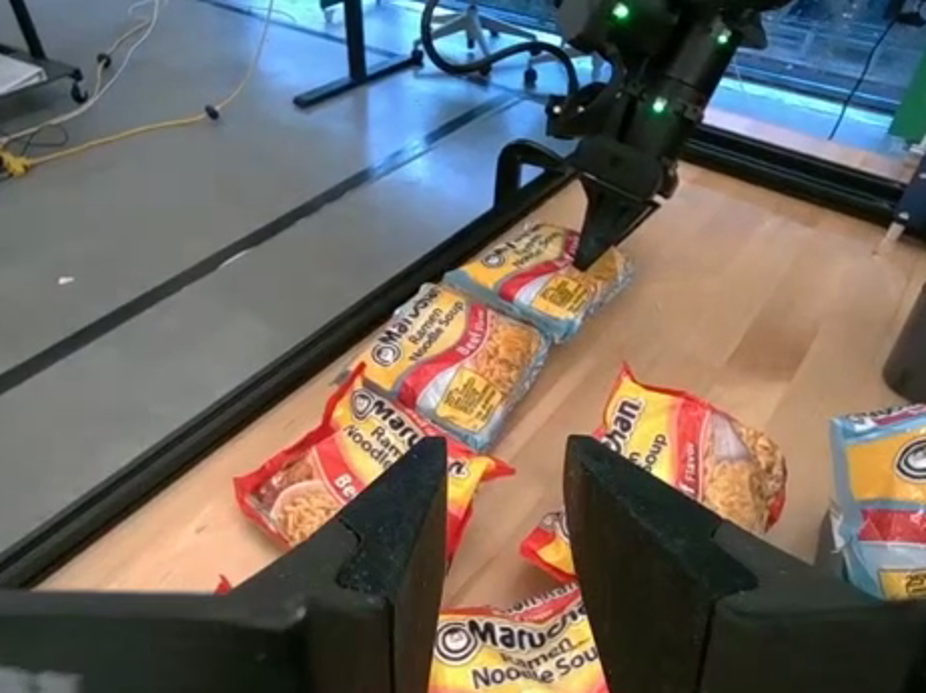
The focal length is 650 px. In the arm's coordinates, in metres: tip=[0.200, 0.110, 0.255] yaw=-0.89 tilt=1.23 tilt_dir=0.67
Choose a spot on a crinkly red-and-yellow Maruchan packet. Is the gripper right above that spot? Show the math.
Crinkly red-and-yellow Maruchan packet: pixel (514, 653)
Spot straight below the gripper: below the picture
Error right in the picture ≈ 0.035 m
Error up in the picture ≈ 0.070 m
Picture right, in the arm's axes = (cos(yaw), sin(yaw)) = (cos(-0.89), sin(-0.89)) = (0.629, -0.777)
Picture up, in the arm's axes = (-sin(yaw), cos(yaw)) = (0.777, 0.629)
Move = error right · picture right + error up · picture up = 0.035 · (0.629, -0.777) + 0.070 · (0.777, 0.629) = (0.076, 0.017) m
Goal = tip + move = (0.200, 0.110) + (0.076, 0.017) = (0.276, 0.127) m
Length of the move = √(0.076² + 0.017²) = 0.078 m
Lined up (within 0.02 m)? 0.078 ≥ 0.02, so no
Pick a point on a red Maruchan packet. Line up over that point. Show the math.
Red Maruchan packet: pixel (698, 449)
Spot straight below the gripper: below the picture
Error right in the picture ≈ 0.146 m
Error up in the picture ≈ 0.179 m
Picture right, in the arm's axes = (cos(yaw), sin(yaw)) = (cos(-0.89), sin(-0.89)) = (0.629, -0.777)
Picture up, in the arm's axes = (-sin(yaw), cos(yaw)) = (0.777, 0.629)
Move = error right · picture right + error up · picture up = 0.146 · (0.629, -0.777) + 0.179 · (0.777, 0.629) = (0.231, -0.001) m
Goal = tip + move = (0.200, 0.110) + (0.231, -0.001) = (0.431, 0.109) m
Length of the move = √(0.231² + (-0.001)²) = 0.231 m
Lined up already (within 0.02 m)? 0.231 ≥ 0.02, so no
